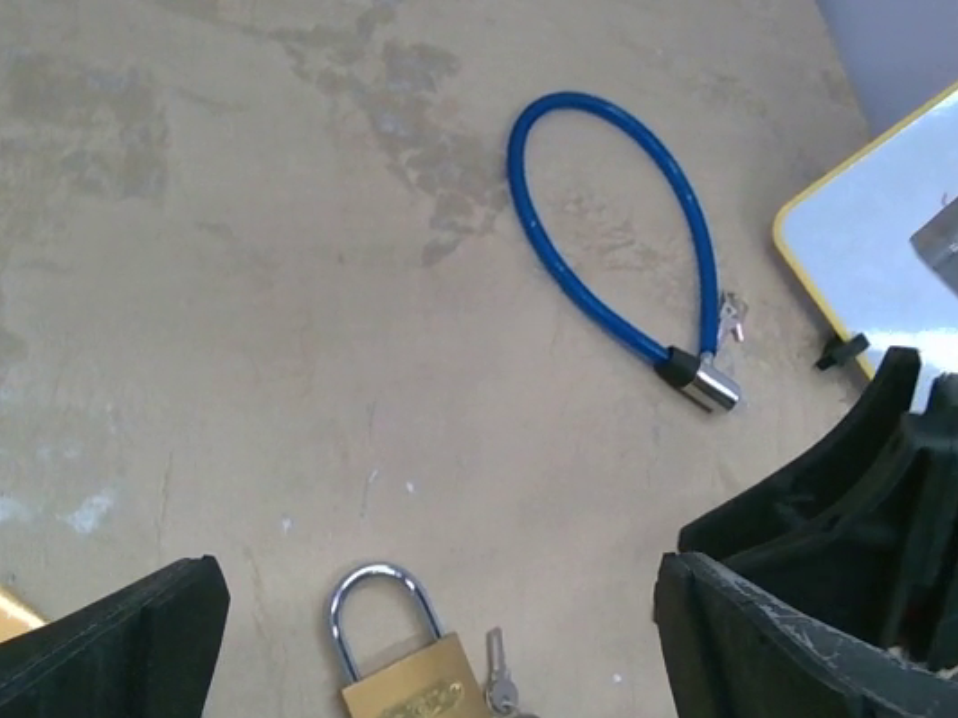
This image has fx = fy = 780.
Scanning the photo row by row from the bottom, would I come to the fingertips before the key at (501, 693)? no
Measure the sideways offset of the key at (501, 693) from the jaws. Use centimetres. right: 2 centimetres
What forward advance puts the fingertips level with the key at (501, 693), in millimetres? around 96 millimetres
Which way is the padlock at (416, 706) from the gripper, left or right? left
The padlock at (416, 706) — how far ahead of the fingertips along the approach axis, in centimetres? around 7 centimetres
